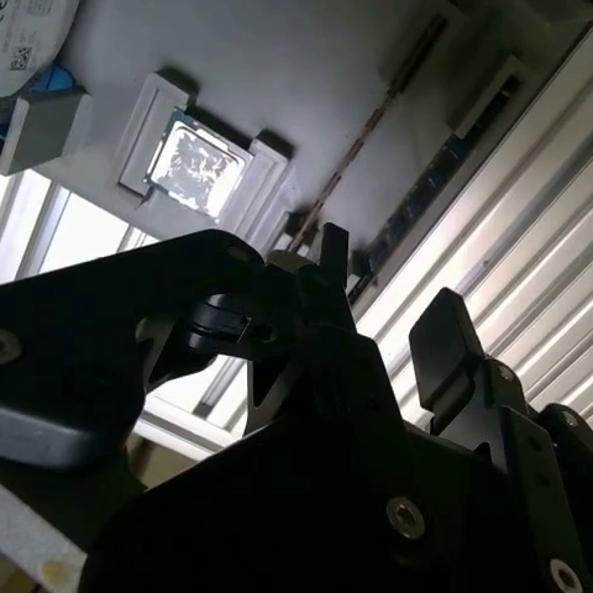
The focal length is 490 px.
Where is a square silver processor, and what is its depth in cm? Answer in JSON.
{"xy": [199, 167], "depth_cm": 21.0}
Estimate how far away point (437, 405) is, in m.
0.13
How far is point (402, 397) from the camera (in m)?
0.30
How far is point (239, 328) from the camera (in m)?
0.10
